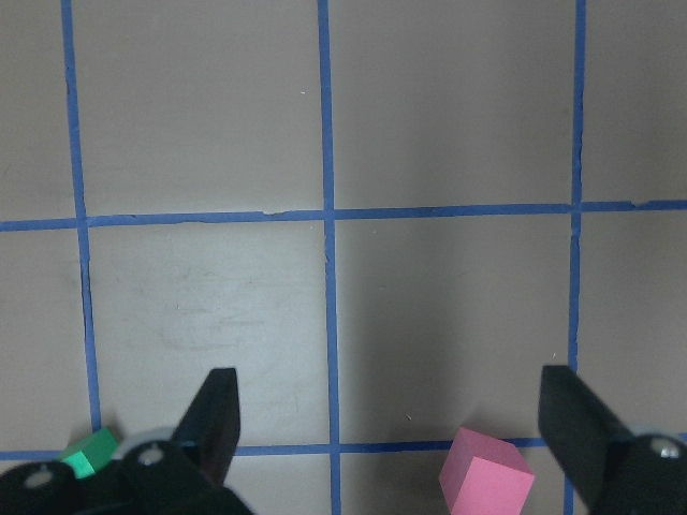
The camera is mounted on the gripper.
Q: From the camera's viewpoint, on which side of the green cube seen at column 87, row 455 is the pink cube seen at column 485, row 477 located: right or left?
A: Right
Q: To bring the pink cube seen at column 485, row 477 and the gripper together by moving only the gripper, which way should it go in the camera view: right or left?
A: Right
